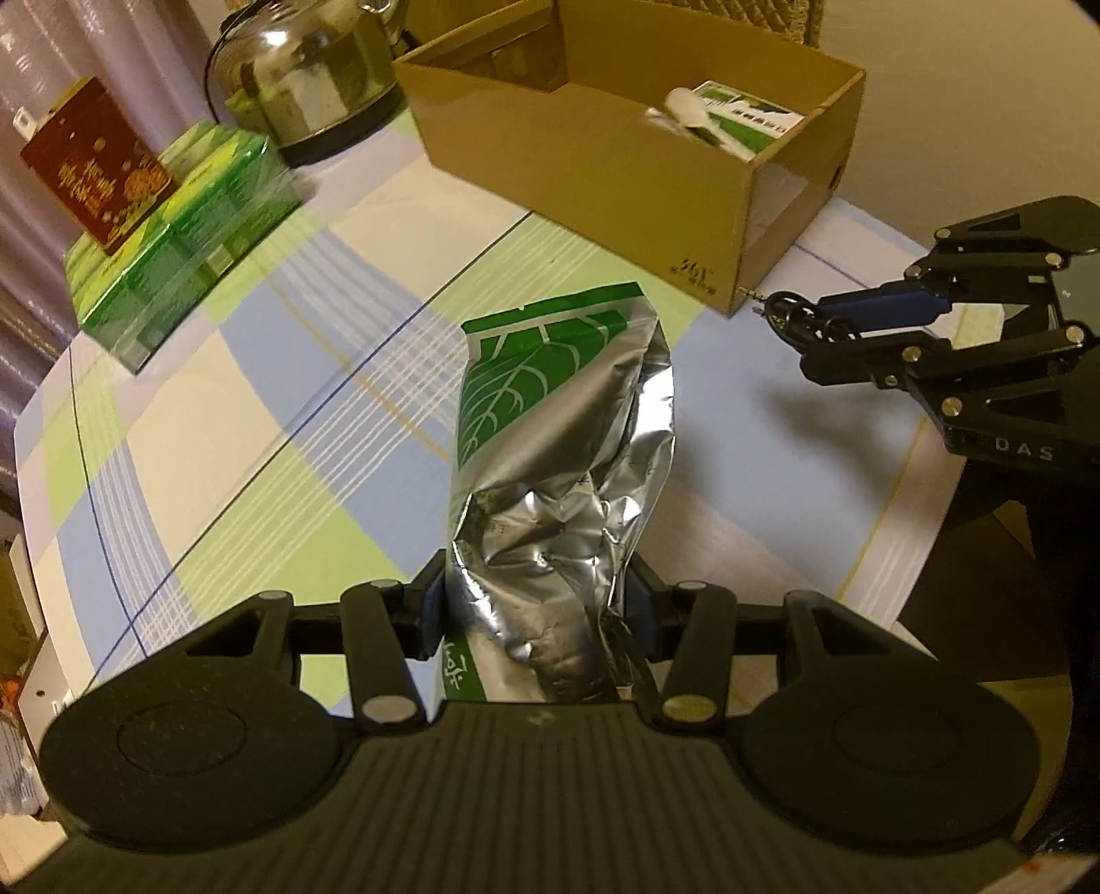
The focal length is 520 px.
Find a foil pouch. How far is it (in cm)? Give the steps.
Location: (563, 451)
Edge pixels: (452, 481), (657, 496)
Span in the image = √((657 − 452)² + (496 − 481)²) = 206 px
Real span ≈ 5.3 cm
Depth = focal length × real span ÷ span in the image = 520 × 5.3 ÷ 206 = 13.4 cm
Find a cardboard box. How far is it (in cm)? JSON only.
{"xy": [533, 100], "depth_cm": 27.7}
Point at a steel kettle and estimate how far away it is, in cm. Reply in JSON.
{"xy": [303, 73], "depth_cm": 41.6}
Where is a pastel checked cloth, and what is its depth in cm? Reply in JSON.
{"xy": [276, 448], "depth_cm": 34.0}
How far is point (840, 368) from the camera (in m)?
0.165
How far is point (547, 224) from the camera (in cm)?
39.1
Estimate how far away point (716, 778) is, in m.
0.047
